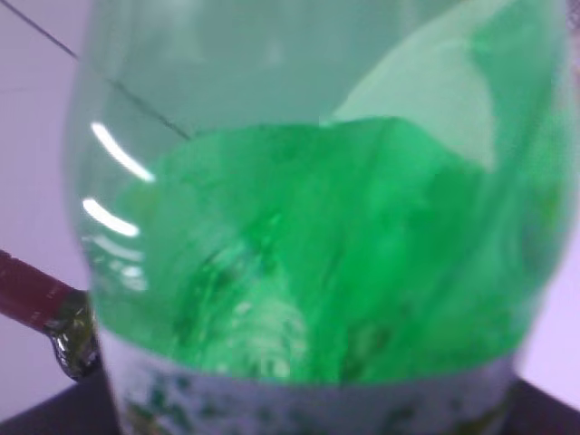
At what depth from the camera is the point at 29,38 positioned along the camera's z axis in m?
0.351

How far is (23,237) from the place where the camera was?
377 mm

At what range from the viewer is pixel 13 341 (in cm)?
41.8

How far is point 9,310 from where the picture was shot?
0.823 feet

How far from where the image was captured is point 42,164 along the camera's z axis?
365 mm

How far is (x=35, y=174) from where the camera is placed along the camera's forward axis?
36.7 centimetres

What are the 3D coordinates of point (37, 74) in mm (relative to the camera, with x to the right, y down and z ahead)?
(-199, -101, 349)

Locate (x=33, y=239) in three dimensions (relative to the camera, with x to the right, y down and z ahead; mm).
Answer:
(-218, 30, 377)

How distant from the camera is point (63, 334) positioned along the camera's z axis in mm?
259

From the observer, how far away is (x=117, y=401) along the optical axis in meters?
0.070

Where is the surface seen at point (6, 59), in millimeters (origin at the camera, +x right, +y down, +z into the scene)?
(-221, -112, 347)

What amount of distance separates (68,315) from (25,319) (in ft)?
0.071

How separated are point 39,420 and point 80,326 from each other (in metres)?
0.221

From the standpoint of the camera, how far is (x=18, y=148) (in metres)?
0.358
